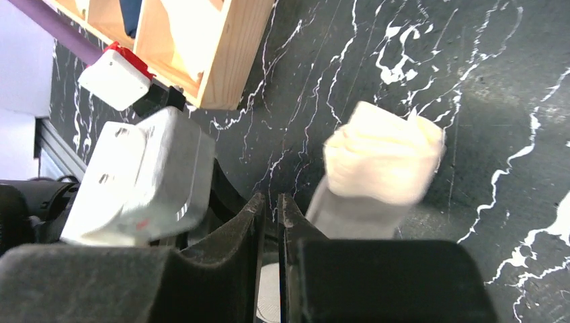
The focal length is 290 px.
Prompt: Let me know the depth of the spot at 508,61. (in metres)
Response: It's 0.173 m away.

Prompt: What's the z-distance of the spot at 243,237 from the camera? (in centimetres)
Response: 9.0 cm.

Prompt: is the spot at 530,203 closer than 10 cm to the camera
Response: Nope

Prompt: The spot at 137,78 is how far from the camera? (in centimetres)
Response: I'd estimate 11.0 cm.

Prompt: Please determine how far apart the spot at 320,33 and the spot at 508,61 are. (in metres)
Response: About 0.131 m apart.

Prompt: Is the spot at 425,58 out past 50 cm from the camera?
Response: Nope

